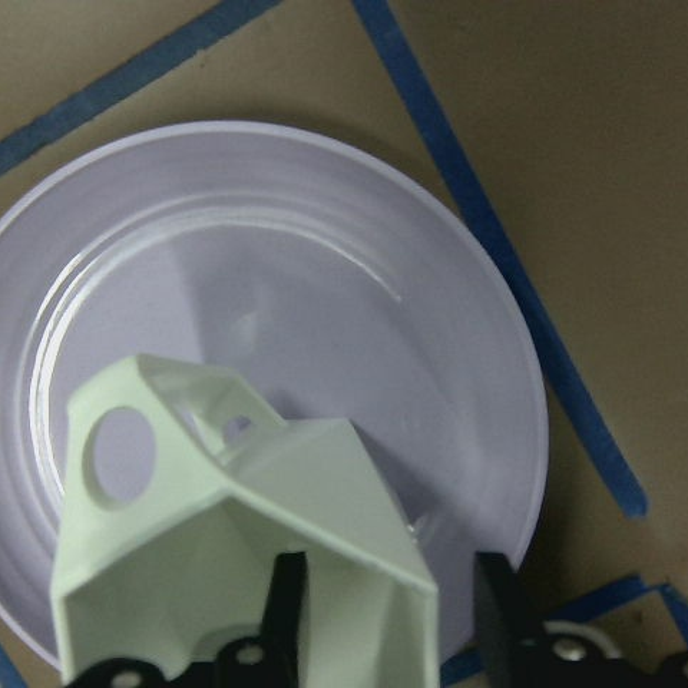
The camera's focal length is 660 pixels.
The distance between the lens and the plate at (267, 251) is 22.3 cm.
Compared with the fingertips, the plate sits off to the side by 3.9 cm to the left.
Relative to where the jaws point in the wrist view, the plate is 8.2 cm up.
